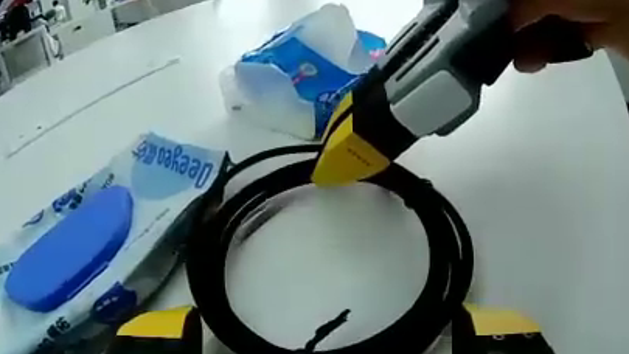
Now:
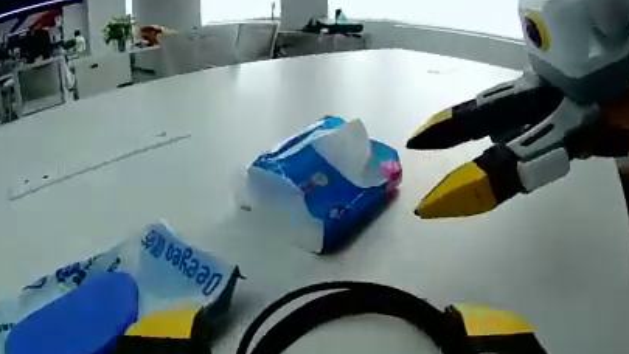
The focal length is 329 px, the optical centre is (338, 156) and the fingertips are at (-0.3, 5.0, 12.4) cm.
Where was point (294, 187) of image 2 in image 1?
[282, 73]
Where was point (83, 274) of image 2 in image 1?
[78, 198]
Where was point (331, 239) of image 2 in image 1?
[322, 123]
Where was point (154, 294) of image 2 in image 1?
[147, 198]
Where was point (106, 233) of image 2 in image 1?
[100, 159]
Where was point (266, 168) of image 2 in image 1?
[253, 61]
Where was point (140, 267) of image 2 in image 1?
[133, 177]
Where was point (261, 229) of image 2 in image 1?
[252, 122]
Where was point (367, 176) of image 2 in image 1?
[354, 61]
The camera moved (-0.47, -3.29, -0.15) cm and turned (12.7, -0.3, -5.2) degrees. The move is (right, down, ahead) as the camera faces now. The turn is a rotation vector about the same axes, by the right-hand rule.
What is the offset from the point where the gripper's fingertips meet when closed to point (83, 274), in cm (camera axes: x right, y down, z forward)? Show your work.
Match in image 1: (78, 198)
Lens distortion: too large to triangulate
Estimated depth ≈ 17.4 cm
Right of the camera ≈ -18.5 cm
Down from the camera ≈ 8.5 cm
Offset = (right, down, depth) - fingertips = (-18.5, 8.5, 17.4) - (-0.3, 5.0, 12.4) = (-18.2, 3.5, 5.0) cm
If I closed now, would that point be between the fingertips? no
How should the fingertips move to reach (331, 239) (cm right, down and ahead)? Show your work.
Match in image 1: (322, 123)
Lens distortion: small
With the camera's turn undone = (322, 123) rotated by (-12.7, 0.3, 5.2) degrees = (323, 195)
Disparity in y = 195 - 239 = -44 px
Pixels from centre = 195 - 156 = 39 px
Depth = (focal length · move down - pixels from centre · move ahead) / disparity = (329 · (-3.29) - 39 · (-0.15)) / (-44) = (-1082.41 - (-5.85)) / (-44) = -1076.56 / (-44) = 24.5 cm
Right of the camera ≈ -0.5 cm
Down from the camera ≈ 6.4 cm
Offset = (right, down, depth) - fingertips = (-0.5, 6.4, 24.5) - (-0.3, 5.0, 12.4) = (-0.2, 1.4, 12.1) cm
If I closed now, would that point be between the fingertips? no
